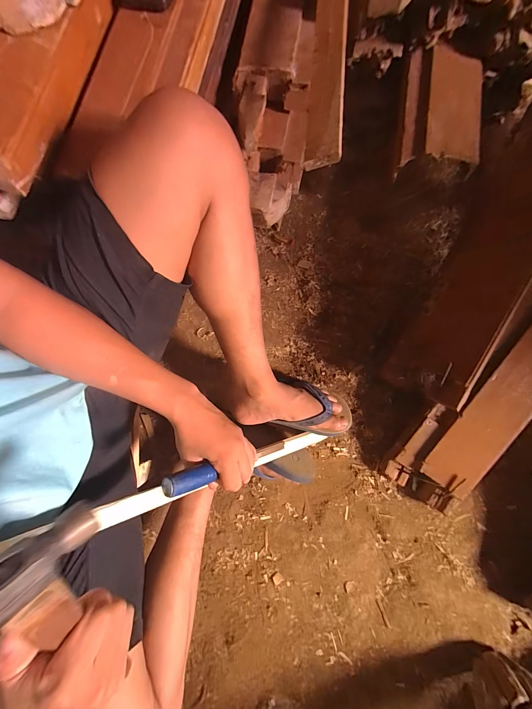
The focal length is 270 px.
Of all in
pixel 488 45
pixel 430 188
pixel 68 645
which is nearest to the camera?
pixel 68 645

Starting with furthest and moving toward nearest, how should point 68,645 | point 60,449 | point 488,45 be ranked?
point 488,45 > point 60,449 > point 68,645

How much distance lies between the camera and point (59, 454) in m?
0.29

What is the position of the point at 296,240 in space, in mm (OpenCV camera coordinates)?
(77, -286, 676)

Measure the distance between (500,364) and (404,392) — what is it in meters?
0.17

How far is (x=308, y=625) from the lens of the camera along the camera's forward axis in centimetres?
50.3

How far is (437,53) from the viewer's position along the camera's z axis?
1.743ft

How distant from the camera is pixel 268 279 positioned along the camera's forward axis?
649mm

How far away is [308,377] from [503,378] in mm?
349

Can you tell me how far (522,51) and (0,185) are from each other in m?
0.86

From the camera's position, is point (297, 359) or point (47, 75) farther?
point (297, 359)

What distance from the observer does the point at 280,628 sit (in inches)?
19.72

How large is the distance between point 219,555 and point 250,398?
0.34 m

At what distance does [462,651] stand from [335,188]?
1016 millimetres

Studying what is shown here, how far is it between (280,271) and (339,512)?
1.785 feet

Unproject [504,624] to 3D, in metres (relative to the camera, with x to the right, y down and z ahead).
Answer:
(0.438, 0.496, 0.496)

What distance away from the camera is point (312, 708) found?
48.2 cm

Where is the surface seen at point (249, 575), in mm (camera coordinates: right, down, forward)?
(-32, 429, 523)

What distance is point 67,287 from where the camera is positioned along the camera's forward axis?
0.995 feet

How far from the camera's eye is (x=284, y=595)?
50.9cm

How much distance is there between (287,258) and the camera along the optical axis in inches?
26.16

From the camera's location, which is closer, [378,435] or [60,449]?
[60,449]

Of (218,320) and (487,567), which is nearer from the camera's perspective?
(218,320)
